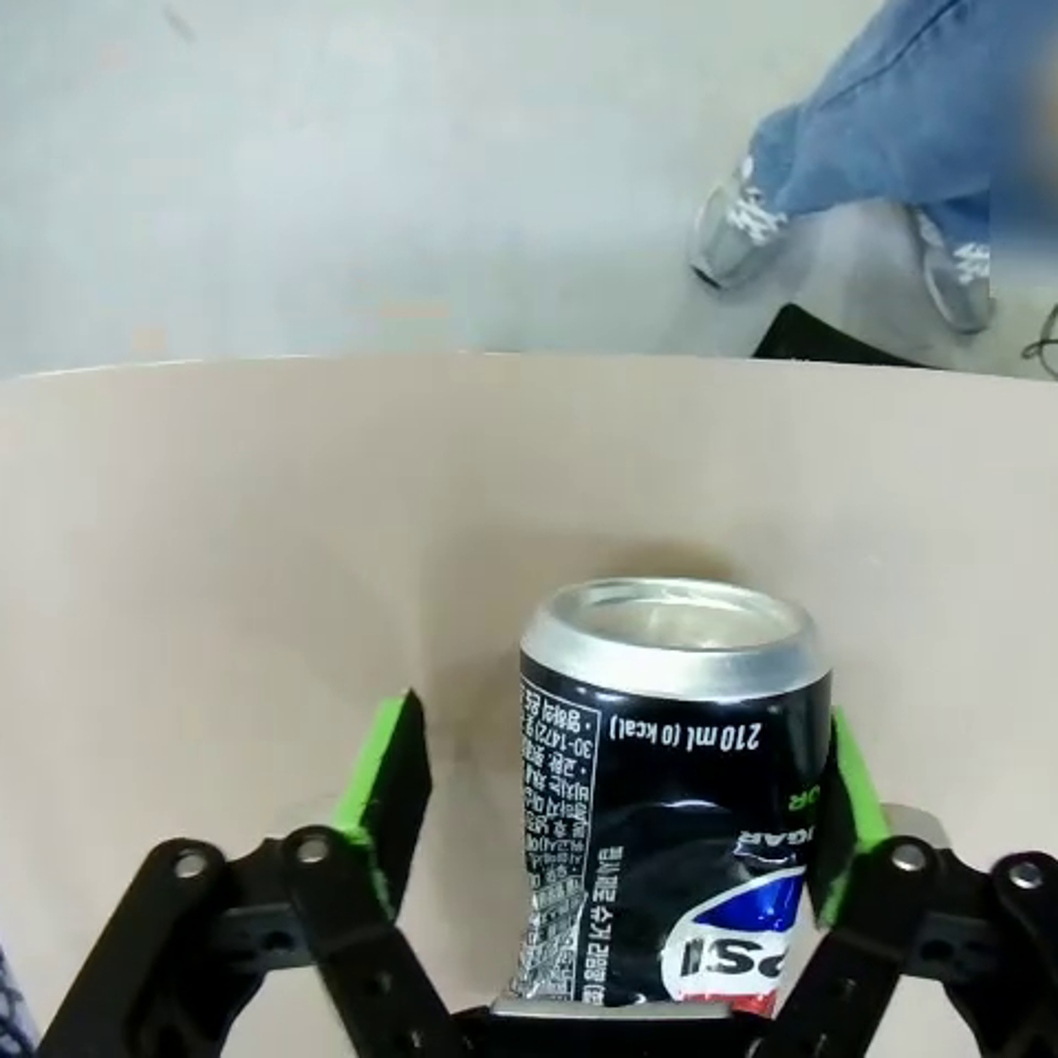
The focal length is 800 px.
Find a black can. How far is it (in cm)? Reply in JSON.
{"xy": [675, 695], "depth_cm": 10.8}
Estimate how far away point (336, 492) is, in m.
0.15
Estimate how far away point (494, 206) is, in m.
0.90
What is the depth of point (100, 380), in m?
0.15
